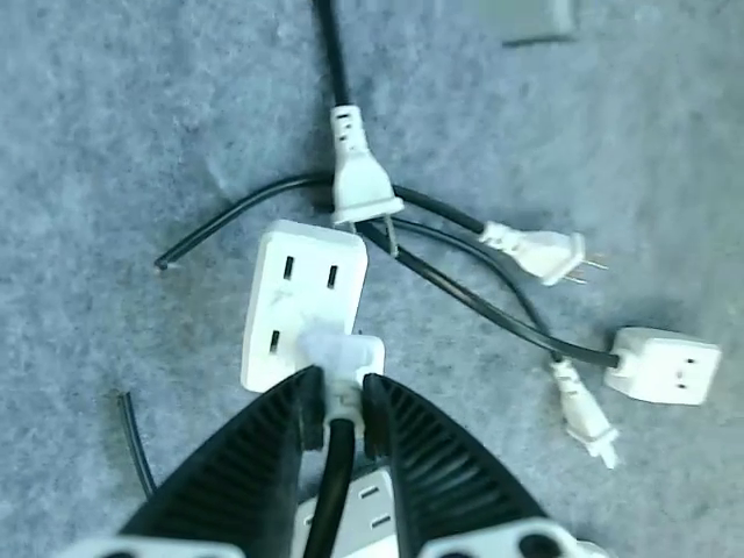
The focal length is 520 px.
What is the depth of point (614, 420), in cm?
25.0
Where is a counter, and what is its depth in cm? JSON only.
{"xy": [117, 138], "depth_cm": 15.9}
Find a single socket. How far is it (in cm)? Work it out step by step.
Location: (667, 367)
Endpoints: (653, 402), (671, 331)
Size in the image = √((671 - 653)² + (402 - 331)²) = 73 px
Physical size ≈ 3.2 cm
Distance from the camera = focal length · physical size / size in the image = 520 · 3.2 / 73 = 22.8 cm
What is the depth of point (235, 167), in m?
0.17
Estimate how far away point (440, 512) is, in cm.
8.3
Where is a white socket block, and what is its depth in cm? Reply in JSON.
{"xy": [297, 305], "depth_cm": 14.5}
